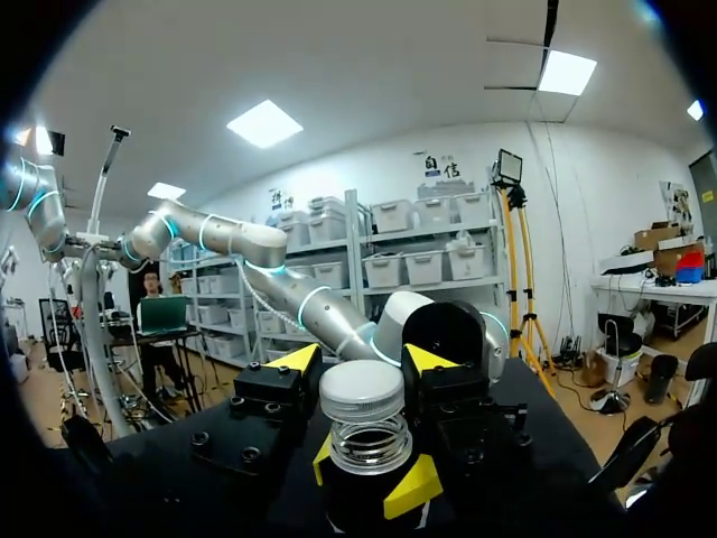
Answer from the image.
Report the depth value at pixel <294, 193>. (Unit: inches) Estimated at 109.0 inches.
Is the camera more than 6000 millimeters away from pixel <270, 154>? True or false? false
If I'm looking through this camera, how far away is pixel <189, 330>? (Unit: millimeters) It's about 1194 millimeters away.
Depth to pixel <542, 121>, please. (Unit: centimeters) 164.8 centimeters.
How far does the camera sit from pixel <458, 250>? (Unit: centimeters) 155.5 centimeters, roughly.
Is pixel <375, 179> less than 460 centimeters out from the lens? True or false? true
